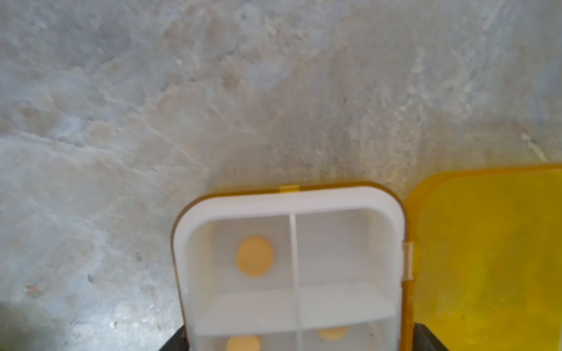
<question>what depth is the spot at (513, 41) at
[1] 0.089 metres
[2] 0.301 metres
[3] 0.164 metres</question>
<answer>[1]</answer>
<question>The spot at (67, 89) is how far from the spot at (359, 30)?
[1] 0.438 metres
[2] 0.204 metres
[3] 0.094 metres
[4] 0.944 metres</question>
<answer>[3]</answer>
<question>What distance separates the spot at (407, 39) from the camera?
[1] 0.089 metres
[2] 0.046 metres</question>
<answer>[1]</answer>
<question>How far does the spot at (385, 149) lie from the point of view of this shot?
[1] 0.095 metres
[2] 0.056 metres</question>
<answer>[1]</answer>
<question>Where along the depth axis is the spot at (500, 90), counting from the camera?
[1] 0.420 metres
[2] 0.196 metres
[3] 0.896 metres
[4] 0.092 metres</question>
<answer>[4]</answer>
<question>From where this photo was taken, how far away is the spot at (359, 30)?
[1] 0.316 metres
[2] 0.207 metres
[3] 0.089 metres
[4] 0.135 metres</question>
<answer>[3]</answer>
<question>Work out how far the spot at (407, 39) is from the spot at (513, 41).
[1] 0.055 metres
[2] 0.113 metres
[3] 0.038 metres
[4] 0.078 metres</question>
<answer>[3]</answer>
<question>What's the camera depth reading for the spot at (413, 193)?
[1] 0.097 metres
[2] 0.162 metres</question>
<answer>[1]</answer>
